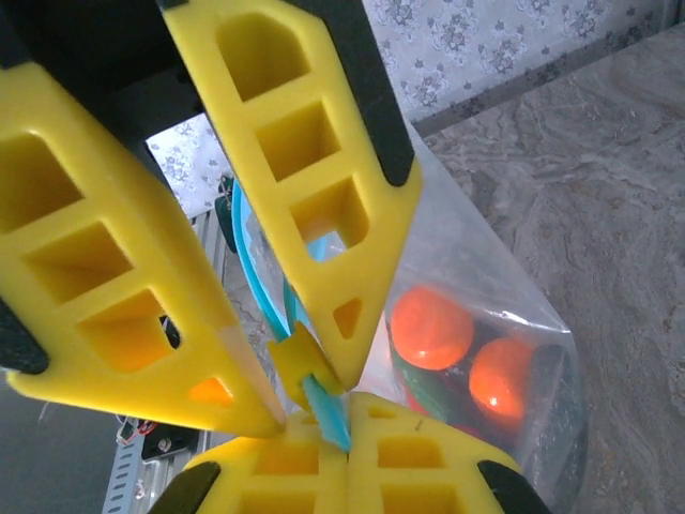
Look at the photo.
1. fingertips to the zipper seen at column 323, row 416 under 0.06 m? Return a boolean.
True
